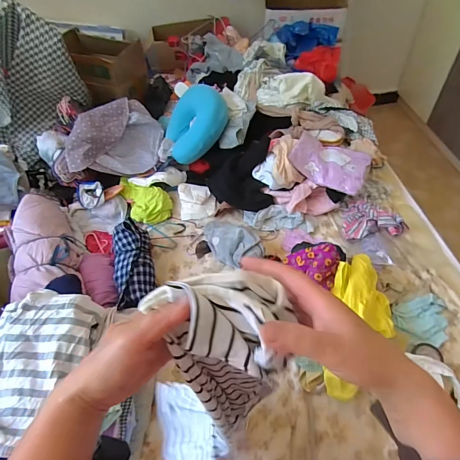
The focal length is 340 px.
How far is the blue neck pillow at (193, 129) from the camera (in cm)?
125.3
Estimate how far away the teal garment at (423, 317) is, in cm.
87.1
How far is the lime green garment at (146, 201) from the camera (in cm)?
120.3
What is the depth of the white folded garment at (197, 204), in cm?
120.4
